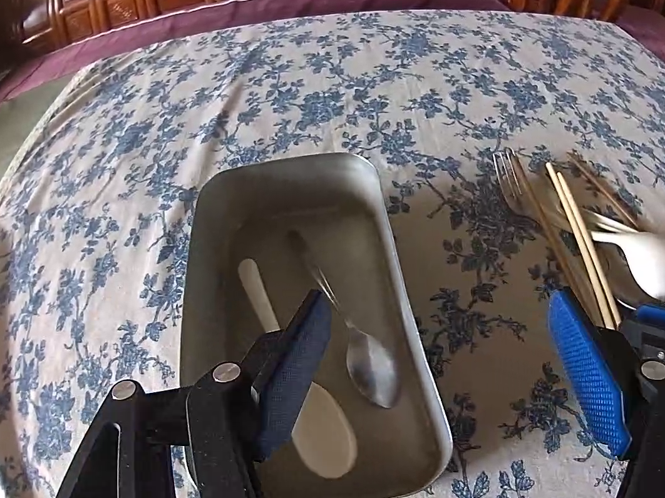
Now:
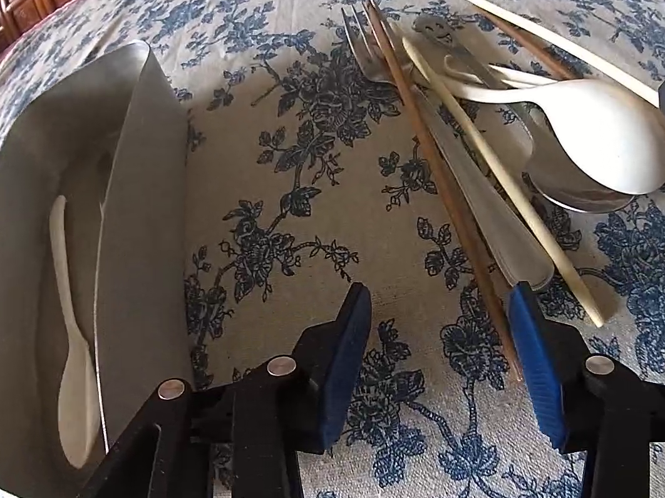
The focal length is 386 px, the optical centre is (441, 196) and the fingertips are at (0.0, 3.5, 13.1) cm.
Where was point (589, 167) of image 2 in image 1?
[646, 288]
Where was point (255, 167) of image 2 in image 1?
[446, 265]
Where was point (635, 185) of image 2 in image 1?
out of view
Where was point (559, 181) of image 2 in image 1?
[627, 294]
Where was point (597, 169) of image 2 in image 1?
[650, 289]
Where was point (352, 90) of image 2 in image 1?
[501, 217]
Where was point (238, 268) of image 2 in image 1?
[449, 333]
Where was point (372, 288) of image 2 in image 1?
[536, 345]
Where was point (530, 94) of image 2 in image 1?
[617, 237]
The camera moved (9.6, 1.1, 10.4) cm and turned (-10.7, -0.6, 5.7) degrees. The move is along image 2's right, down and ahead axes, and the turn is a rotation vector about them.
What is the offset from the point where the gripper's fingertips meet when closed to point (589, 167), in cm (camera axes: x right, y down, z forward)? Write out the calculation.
In image 1: (646, 288)
Lens distortion: too large to triangulate
Depth ≈ 14.1 cm
Right of the camera ≈ 5.7 cm
Down from the camera ≈ -1.1 cm
From the fingertips = (right, down, depth) - fingertips = (5.7, -1.1, 14.1) - (0.0, 3.5, 13.1) = (5.7, -4.6, 1.0) cm
Between the fingers? no
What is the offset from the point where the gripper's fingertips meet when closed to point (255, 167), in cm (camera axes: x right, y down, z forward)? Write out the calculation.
In image 1: (446, 265)
Lens distortion: too large to triangulate
Depth ≈ 16.5 cm
Right of the camera ≈ -8.7 cm
Down from the camera ≈ -1.4 cm
From the fingertips = (right, down, depth) - fingertips = (-8.7, -1.4, 16.5) - (0.0, 3.5, 13.1) = (-8.7, -4.9, 3.4) cm
Between the fingers? no
